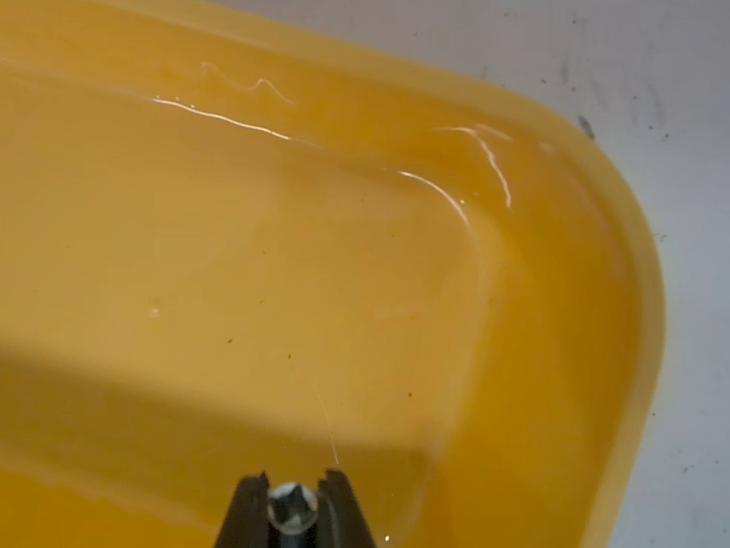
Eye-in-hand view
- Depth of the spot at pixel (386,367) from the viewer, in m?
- 0.174m
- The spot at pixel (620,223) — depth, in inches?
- 4.3in
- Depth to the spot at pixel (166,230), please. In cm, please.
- 15.6cm
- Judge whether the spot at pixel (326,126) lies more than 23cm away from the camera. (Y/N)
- N
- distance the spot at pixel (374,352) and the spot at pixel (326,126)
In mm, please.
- 73mm
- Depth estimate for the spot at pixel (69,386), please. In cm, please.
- 16.3cm
